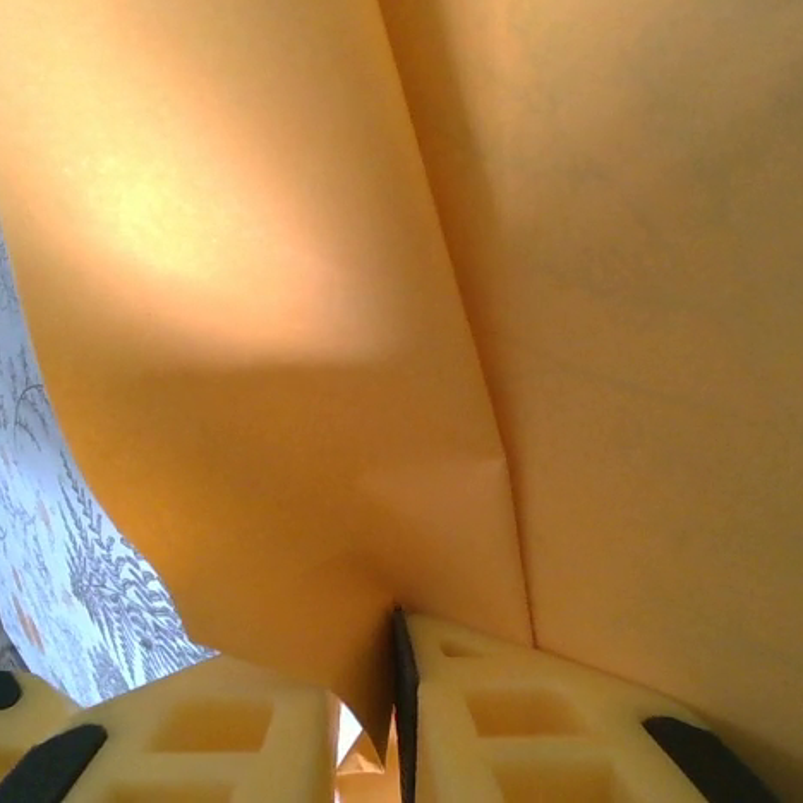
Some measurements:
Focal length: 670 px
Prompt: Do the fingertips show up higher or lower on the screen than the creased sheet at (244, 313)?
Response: lower

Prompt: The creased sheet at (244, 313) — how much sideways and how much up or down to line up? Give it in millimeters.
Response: left by 13 mm, then up by 51 mm

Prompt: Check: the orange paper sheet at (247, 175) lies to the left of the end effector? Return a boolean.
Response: true

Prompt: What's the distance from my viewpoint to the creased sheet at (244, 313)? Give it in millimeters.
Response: 67 mm

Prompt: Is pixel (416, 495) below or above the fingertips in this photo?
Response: above

